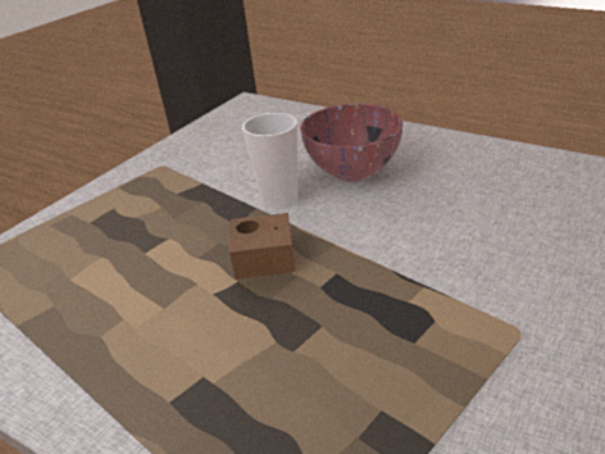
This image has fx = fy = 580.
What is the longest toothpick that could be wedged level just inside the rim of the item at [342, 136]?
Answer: 0.134 m
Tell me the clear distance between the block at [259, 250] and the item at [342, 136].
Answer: 0.114 m
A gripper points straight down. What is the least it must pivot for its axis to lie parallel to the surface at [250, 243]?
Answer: 88 deg
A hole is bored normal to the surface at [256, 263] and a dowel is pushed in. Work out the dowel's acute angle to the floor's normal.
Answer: 90 deg
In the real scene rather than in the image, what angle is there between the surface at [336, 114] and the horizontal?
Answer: 82 deg
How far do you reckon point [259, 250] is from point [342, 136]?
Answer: 0.301 m
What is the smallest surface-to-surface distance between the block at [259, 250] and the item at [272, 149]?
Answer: 0.071 m
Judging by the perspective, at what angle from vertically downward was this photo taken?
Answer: 56 deg
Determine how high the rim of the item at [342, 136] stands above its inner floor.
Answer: 0.073 m
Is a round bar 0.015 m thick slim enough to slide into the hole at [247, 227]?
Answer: yes
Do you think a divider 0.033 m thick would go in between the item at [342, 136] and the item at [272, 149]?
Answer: no
